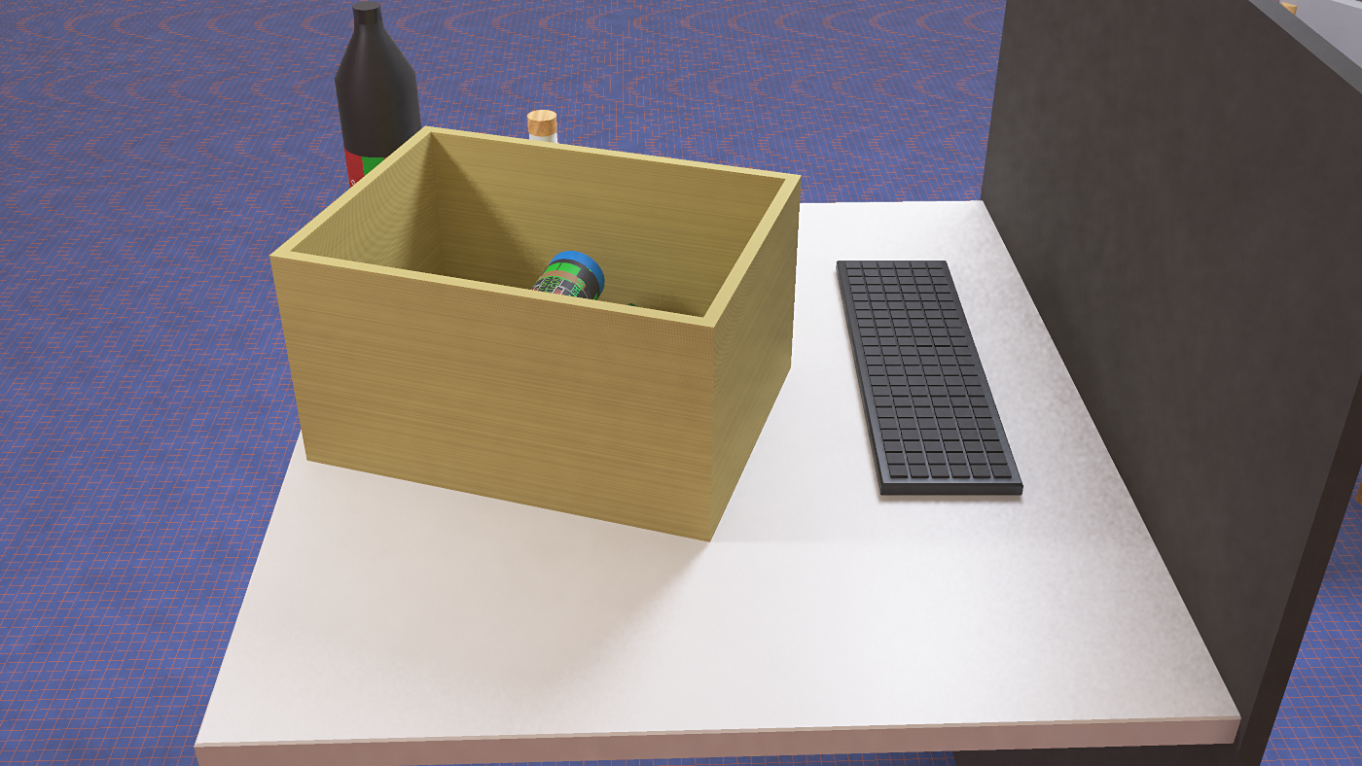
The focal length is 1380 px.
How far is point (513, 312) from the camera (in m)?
1.145
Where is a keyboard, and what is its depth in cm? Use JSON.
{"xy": [923, 383], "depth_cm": 139.5}
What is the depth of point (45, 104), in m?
4.109
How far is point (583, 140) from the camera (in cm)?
389.2
